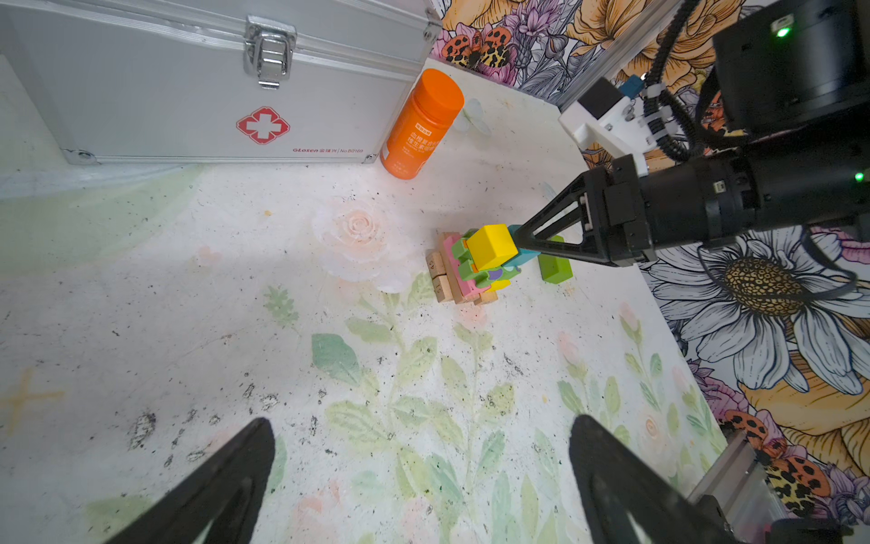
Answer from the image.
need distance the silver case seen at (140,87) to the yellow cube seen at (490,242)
About 0.271 meters.
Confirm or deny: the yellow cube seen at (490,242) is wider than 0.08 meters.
No.
